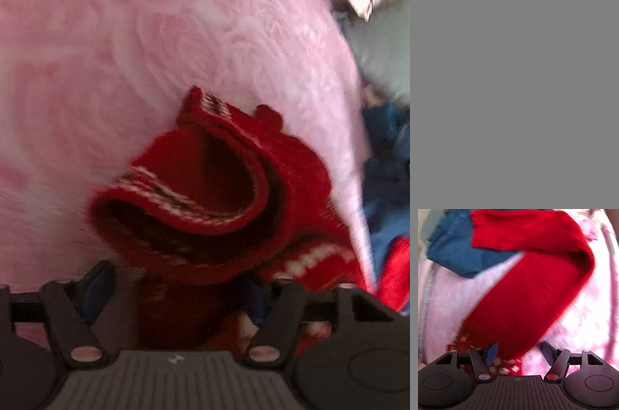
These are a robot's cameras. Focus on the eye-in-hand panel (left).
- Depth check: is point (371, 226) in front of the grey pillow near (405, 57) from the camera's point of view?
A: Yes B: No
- A
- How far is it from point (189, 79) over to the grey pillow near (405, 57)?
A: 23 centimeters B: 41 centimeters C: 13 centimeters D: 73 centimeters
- D
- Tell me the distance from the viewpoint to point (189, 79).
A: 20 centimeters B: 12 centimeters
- A
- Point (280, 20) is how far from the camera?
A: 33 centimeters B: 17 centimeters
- A
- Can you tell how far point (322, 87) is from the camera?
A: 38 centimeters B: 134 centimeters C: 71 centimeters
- A
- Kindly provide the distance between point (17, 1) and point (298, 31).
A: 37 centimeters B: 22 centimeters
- A
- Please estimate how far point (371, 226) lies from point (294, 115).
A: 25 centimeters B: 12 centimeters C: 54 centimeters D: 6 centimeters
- A
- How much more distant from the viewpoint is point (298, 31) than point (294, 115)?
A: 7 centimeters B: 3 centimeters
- A
